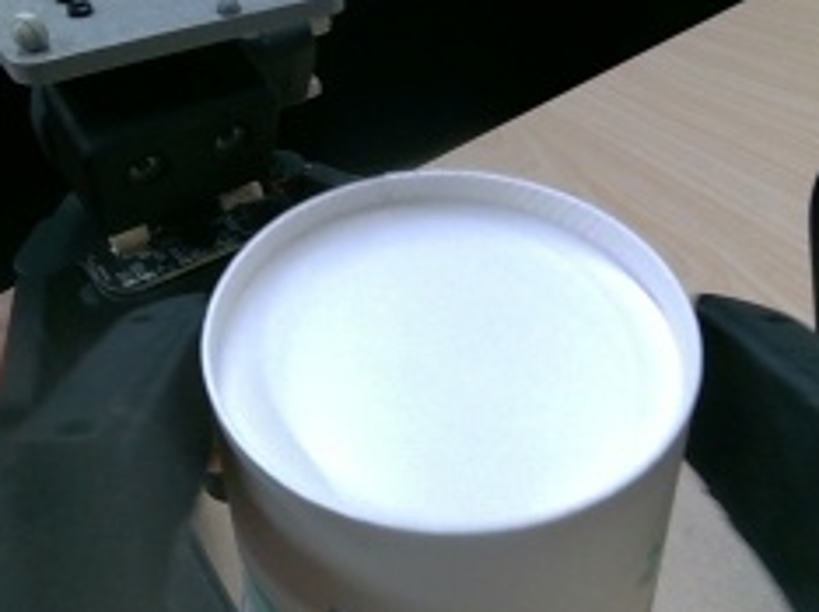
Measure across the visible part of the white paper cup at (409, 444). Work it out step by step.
True size ≈ 4.4 cm
Edges: (225, 444), (680, 444)
Size in the image = 680 - 225 = 455 px
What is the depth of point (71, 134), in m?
0.146
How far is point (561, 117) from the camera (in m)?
0.478
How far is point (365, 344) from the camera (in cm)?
8.4
